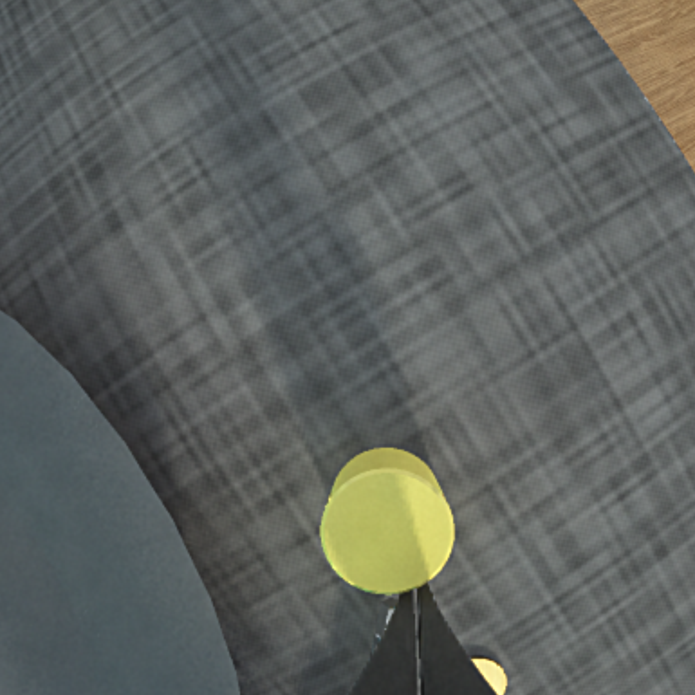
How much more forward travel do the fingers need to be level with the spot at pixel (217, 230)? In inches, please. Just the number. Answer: 0.7
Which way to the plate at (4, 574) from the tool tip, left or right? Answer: left
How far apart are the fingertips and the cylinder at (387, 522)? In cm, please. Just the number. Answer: 3.4
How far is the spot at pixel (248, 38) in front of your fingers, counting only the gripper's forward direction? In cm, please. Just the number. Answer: 2.1
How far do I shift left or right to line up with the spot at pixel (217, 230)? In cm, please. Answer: 5.5 left
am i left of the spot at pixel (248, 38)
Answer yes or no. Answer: no
